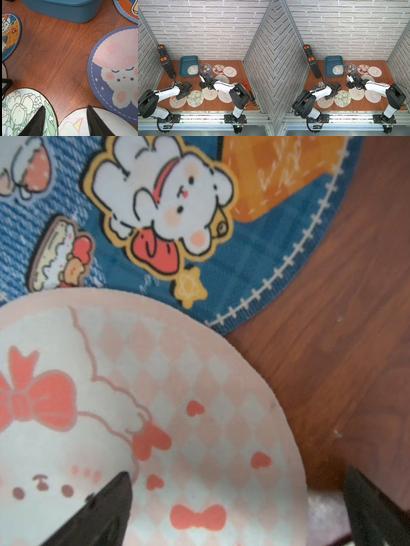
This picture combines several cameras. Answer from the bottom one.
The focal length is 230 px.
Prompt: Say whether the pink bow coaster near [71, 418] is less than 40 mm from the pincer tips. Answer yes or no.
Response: no

